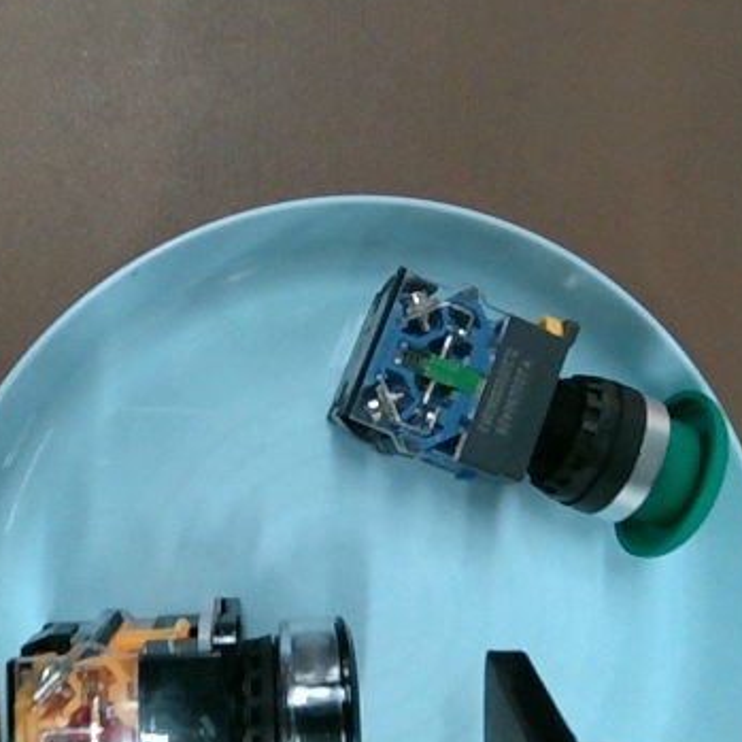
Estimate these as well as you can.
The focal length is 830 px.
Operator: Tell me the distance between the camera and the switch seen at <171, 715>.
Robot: approximately 151 mm
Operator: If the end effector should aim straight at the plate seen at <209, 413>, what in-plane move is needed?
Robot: left by 10 mm, then up by 48 mm
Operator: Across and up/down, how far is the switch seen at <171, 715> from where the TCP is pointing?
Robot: left by 13 mm, then down by 2 mm
